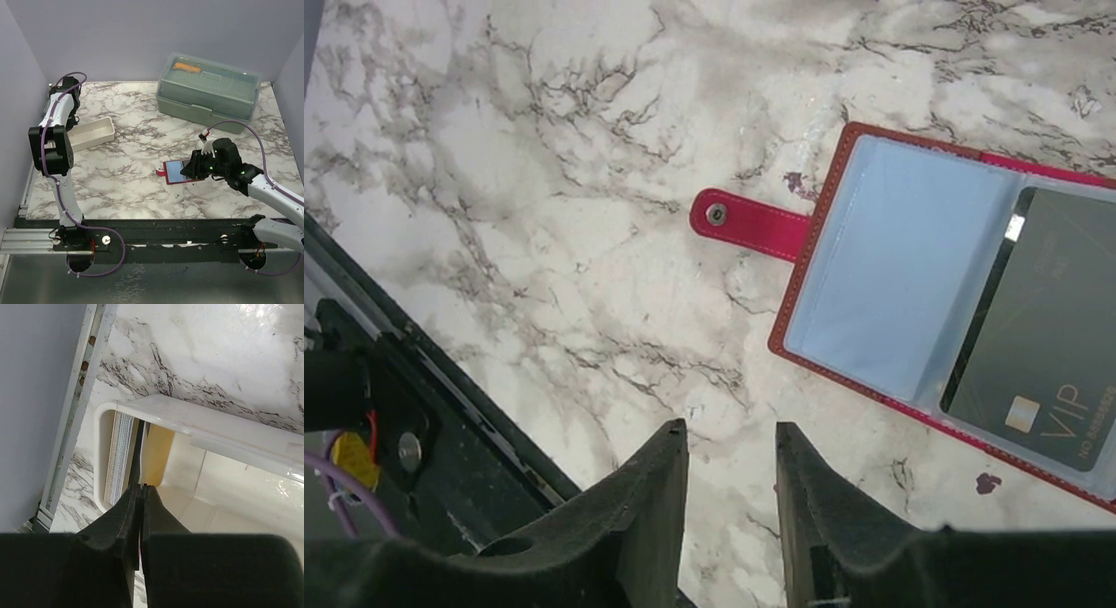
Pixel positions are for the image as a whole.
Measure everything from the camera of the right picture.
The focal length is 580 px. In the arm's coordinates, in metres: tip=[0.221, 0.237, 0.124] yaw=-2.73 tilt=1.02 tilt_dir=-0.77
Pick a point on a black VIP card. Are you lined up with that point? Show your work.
Black VIP card: pixel (1072, 347)
Spot straight below the gripper: (880, 410)
Gap right in the image ≈ 0.072 m
Gap up in the image ≈ 0.023 m
Image right, in the arm's axes = (cos(yaw), sin(yaw)) = (cos(-2.73), sin(-2.73)) = (-0.916, -0.400)
Image up, in the arm's axes = (-sin(yaw), cos(yaw)) = (0.400, -0.916)
Move = gap right × image right + gap up × image up = 0.072 × (-0.916, -0.400) + 0.023 × (0.400, -0.916) = (-0.057, -0.050) m
Goal = tip + move = (0.221, 0.237) + (-0.057, -0.050) = (0.164, 0.187) m
Distance to move = √((-0.057)² + (-0.050)²) = 0.076 m
Lined up (within 0.02 m)? 0.076 ≥ 0.02, so no
